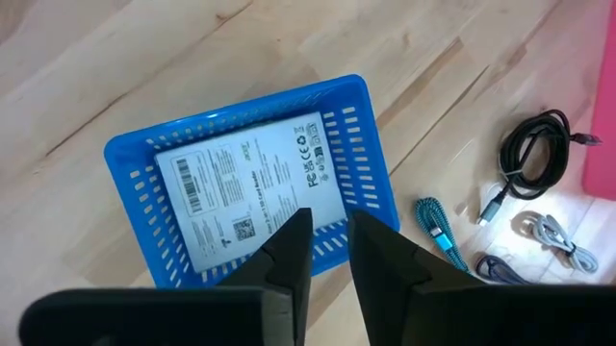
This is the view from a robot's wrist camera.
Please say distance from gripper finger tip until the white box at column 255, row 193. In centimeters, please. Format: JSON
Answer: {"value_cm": 12.7}
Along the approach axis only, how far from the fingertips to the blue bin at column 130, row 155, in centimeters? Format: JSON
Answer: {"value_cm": 7.4}
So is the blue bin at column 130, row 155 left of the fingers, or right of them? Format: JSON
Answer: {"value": "left"}
